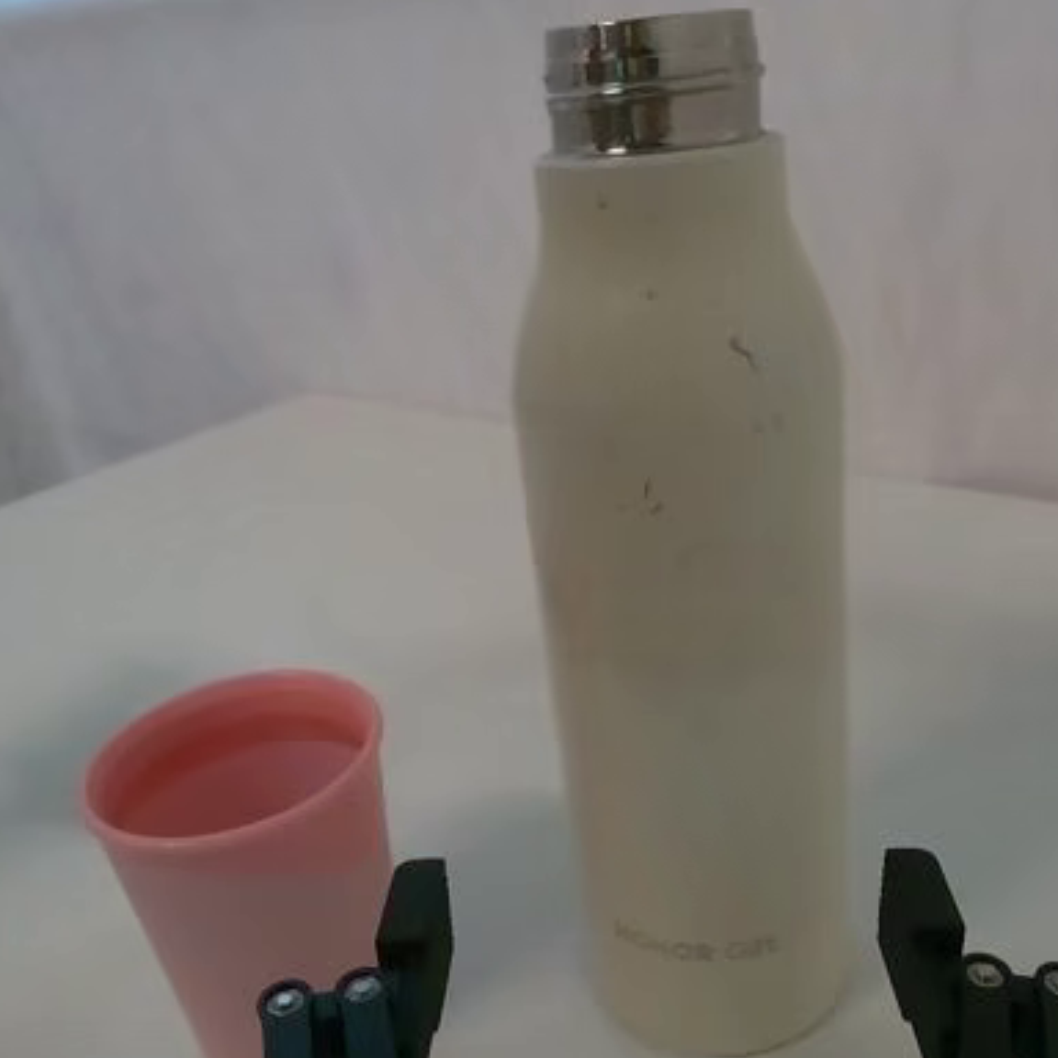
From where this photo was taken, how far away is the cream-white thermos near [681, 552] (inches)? 7.9 in
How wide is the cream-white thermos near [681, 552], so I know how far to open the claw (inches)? 2.4 in
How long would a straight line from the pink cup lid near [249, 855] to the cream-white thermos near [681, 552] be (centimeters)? 10.9 cm
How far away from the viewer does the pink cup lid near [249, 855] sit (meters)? 0.222 m
